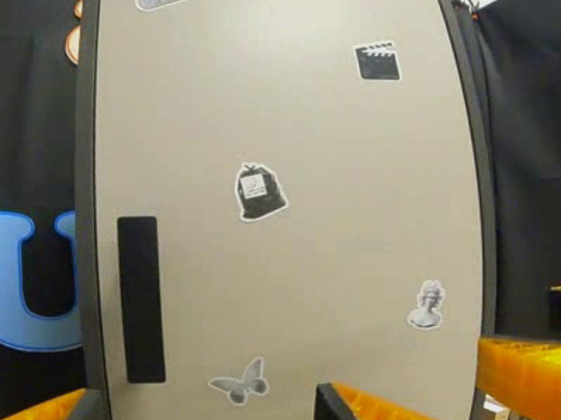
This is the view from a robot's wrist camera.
Input: What's the depth of the point at (279,23) in this frame? Answer in centimetres.
Output: 39.8 centimetres, roughly.
Input: Give me the depth of the point at (214,73). Answer in centimetres.
Output: I'd say 38.1 centimetres.
Input: farther from camera: the point at (243,106) or the point at (519,86)?
Output: The more distant is the point at (519,86).
Input: Order the point at (558,75) and the point at (340,263) by distance to the camera: which is closest?
Output: The point at (340,263), it seems.
